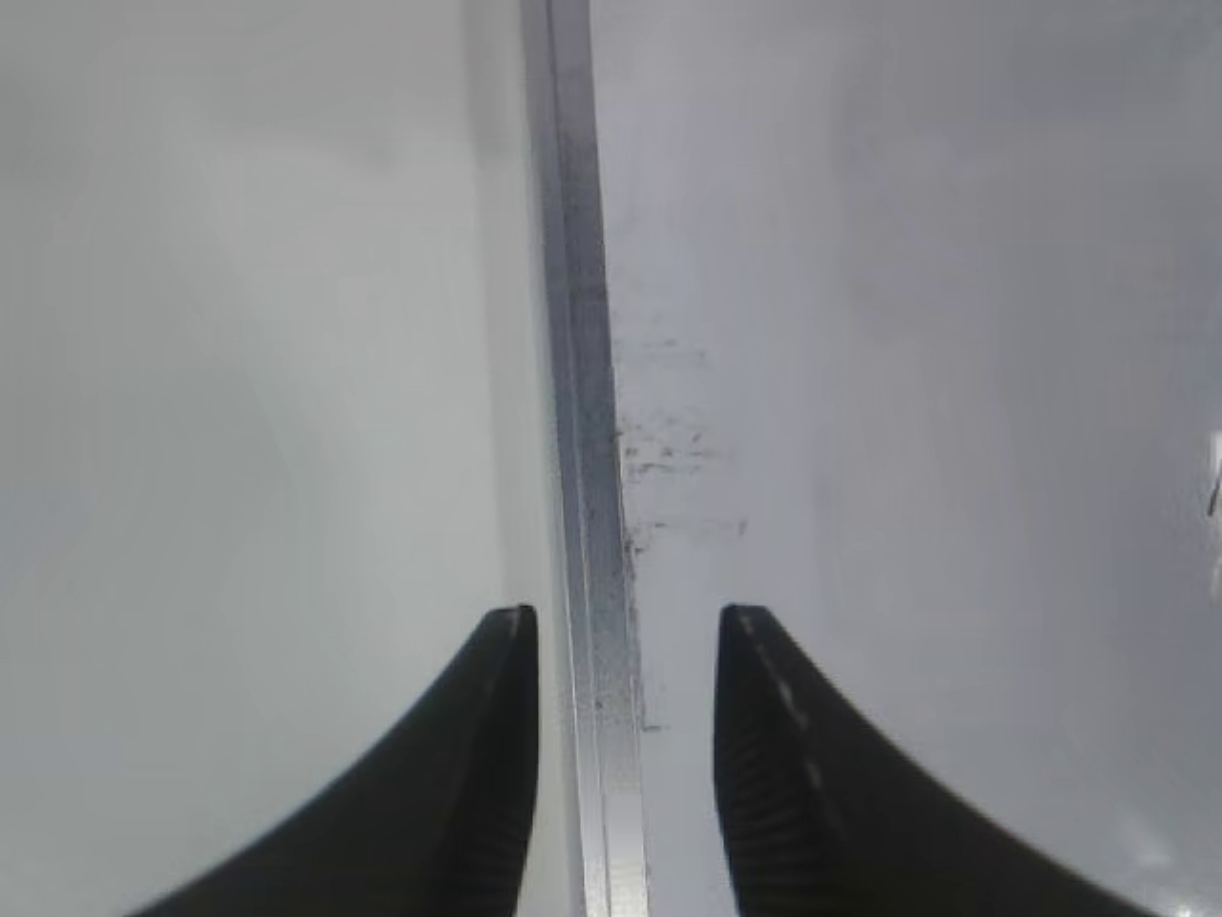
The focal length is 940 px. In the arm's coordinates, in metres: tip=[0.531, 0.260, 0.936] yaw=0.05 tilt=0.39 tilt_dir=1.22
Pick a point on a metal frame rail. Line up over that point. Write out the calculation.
Metal frame rail: pixel (583, 480)
Spot straight below the gripper: (544, 549)
Offset right in the picture ≈ 0.010 m
Offset up in the picture ≈ 0.019 m
Picture right, in the arm's axes = (cos(yaw), sin(yaw)) = (cos(0.05), sin(0.05)) = (0.999, 0.050)
Picture up, in the arm's axes = (-sin(yaw), cos(yaw)) = (-0.050, 0.999)
Move = offset right * picture right + offset up * picture up = 0.010 * (0.999, 0.050) + 0.019 * (-0.050, 0.999) = (0.009, 0.019) m
Goal = tip + move = (0.531, 0.260) + (0.009, 0.019) = (0.540, 0.279) m
Length of the move = sqrt(0.009^2 + 0.019^2) = 0.021 m
Lined up to begin with (within 0.02 m)? 0.021 >= 0.02, so no
